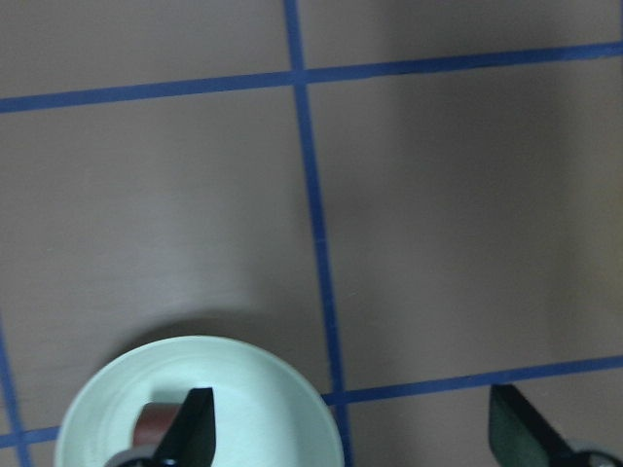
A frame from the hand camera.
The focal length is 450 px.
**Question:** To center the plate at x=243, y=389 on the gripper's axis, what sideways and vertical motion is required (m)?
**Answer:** Left 0.065 metres / down 0.076 metres

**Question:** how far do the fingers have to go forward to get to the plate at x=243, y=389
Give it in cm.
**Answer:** 16.8 centimetres

